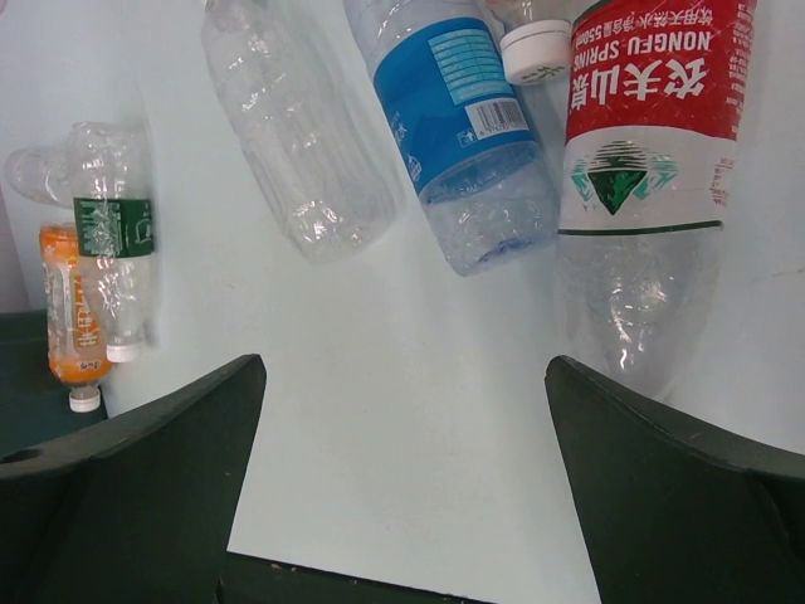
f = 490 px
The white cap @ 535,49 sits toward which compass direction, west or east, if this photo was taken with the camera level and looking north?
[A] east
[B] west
A
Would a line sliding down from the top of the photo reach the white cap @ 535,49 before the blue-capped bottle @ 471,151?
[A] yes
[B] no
A
